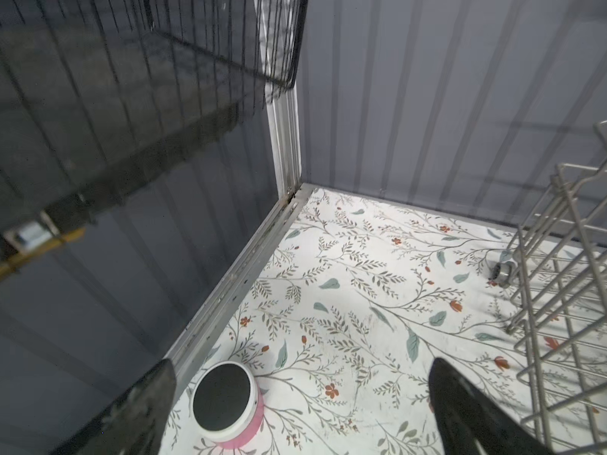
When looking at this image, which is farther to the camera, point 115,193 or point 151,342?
point 151,342

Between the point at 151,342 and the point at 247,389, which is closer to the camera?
the point at 247,389

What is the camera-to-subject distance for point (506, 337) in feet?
1.06

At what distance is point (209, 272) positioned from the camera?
16.77 inches

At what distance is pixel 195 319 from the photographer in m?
0.40

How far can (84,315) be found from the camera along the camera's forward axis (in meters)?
0.25

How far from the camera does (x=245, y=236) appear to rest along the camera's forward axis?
508 millimetres

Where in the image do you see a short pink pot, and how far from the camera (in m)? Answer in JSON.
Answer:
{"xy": [226, 397], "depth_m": 0.240}

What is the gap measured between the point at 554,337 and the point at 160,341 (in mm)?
514

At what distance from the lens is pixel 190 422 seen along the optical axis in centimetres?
27.5

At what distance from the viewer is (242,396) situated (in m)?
0.24

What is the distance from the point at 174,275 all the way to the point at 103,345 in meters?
0.10

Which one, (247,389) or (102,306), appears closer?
(247,389)

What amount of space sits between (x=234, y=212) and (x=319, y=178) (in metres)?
0.23

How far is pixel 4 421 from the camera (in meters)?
0.21

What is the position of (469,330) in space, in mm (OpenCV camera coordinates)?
(212, 123, 329)

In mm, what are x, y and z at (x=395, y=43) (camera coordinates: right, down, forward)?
(137, -257, 381)

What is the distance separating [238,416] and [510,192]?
0.52 m
